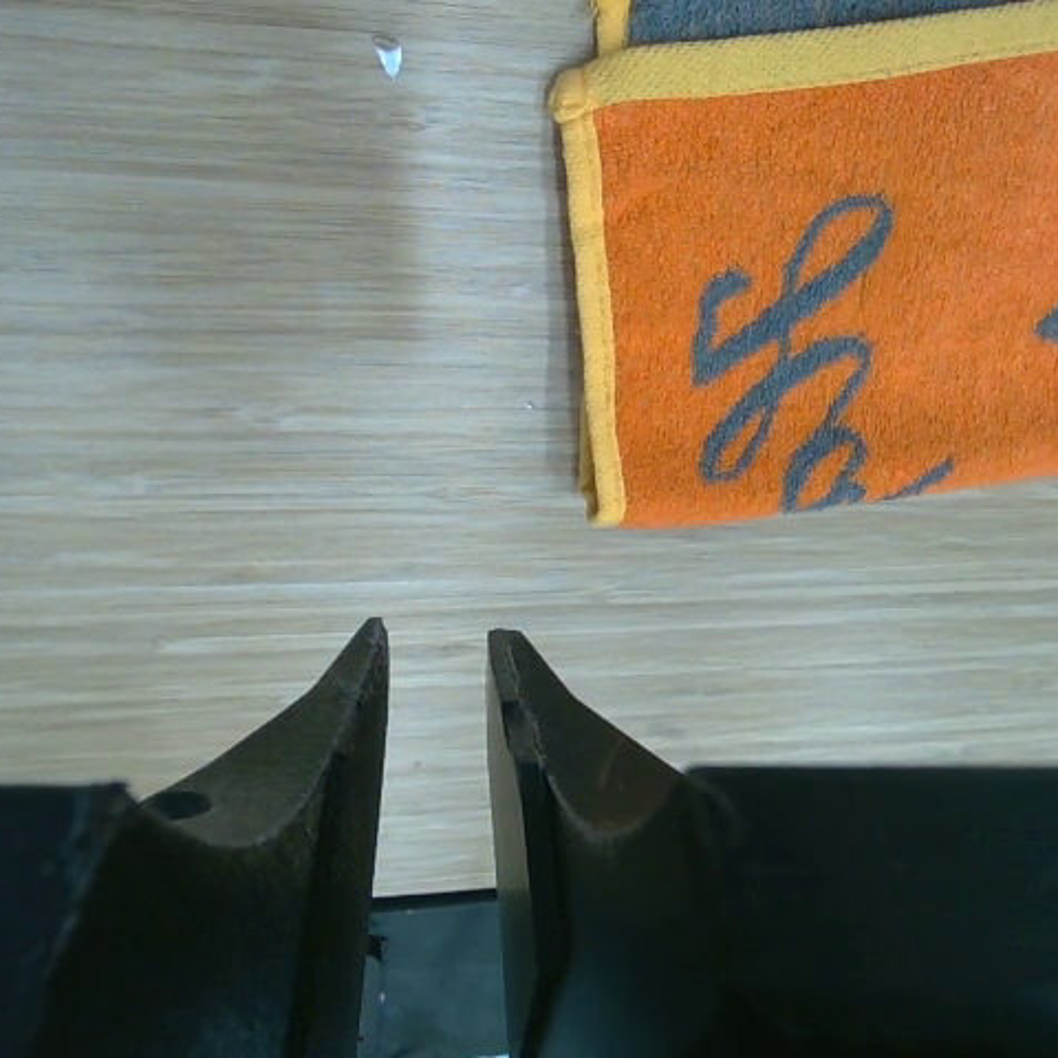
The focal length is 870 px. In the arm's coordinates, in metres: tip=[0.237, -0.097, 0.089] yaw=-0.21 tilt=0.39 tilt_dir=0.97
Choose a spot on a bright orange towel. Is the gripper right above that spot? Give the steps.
Bright orange towel: at (869, 247)
Spot straight below the gripper: (395, 450)
Error right in the image ≈ 0.113 m
Error up in the image ≈ 0.049 m
Image right, in the arm's axes = (cos(yaw), sin(yaw)) = (cos(-0.21), sin(-0.21)) = (0.978, -0.208)
Image up, in the arm's axes = (-sin(yaw), cos(yaw)) = (0.208, 0.978)
Move = error right × image right + error up × image up = 0.113 × (0.978, -0.208) + 0.049 × (0.208, 0.978) = (0.121, 0.024) m
Target = tip + move = (0.237, -0.097) + (0.121, 0.024) = (0.358, -0.073) m
Distance to move = √(0.121² + 0.024²) = 0.123 m
Lined up (within 0.02 m)? 0.123 ≥ 0.02, so no
